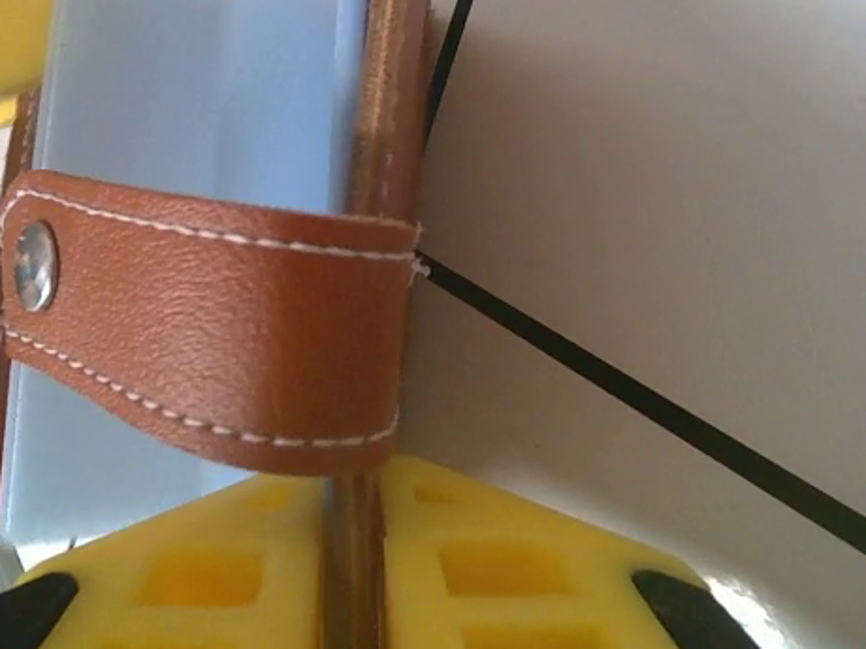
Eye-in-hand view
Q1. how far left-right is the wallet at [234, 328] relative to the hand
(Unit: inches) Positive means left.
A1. 0.4

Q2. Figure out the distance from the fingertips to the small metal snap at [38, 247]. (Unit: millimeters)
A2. 49

